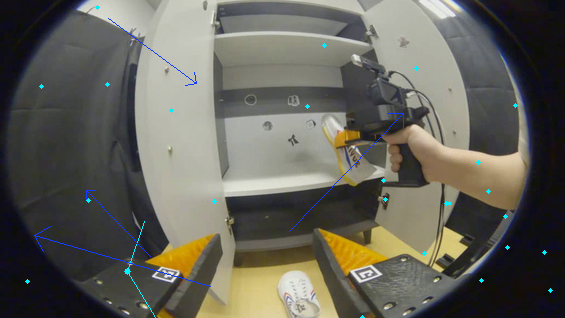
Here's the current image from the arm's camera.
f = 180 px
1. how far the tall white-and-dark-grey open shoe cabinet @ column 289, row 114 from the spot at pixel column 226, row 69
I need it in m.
0.302 m
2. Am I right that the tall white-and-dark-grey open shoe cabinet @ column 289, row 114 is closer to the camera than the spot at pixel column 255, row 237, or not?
no
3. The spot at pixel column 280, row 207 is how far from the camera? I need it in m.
0.645 m
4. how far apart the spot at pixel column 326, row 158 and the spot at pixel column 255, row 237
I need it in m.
0.428 m
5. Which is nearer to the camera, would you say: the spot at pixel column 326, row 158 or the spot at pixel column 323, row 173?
the spot at pixel column 323, row 173
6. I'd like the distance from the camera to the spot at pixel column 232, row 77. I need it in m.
0.544 m
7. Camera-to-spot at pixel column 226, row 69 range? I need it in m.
0.533 m
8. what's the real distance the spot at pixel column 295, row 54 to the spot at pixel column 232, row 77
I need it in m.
0.242 m
